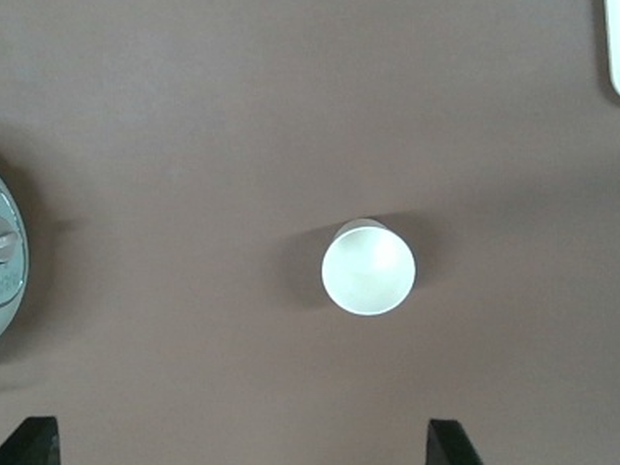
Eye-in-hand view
is point 577,364 closer than 37 cm to the camera No
What's the camera's distance to point 153,412 (centimeters)? 65.4 cm
What distance separates point 490,460 from the camera (centimeters)? 65.3 cm
camera to point 561,92 distance pls
Use centimeters. 56.9 cm
What's the as-the-crow-flies distance from point 561,92 to point 577,364 (centimeters)? 26.5 cm
Quick one: depth of point 157,71 (centimeters)? 57.4 cm
Distance, point 157,71 to point 490,460 (centimeters)? 51.2 cm
